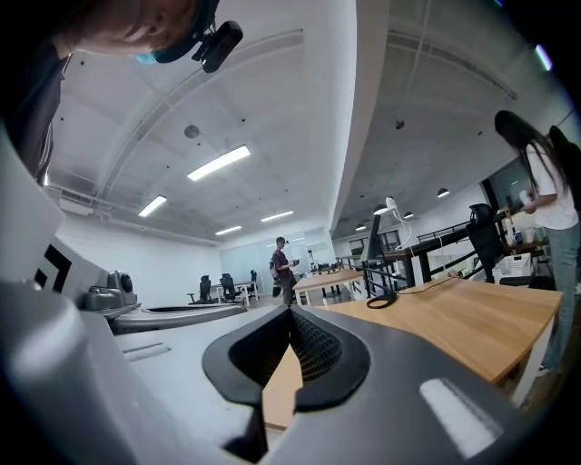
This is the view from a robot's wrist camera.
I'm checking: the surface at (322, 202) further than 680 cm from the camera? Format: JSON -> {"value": false}
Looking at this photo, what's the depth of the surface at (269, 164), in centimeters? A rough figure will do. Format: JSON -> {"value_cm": 311}
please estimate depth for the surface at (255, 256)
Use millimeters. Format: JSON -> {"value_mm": 5397}
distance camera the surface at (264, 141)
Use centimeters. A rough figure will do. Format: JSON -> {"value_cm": 242}
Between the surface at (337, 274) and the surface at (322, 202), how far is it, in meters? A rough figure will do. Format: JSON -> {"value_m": 3.69}
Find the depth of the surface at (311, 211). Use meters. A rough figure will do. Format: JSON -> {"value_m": 5.38}
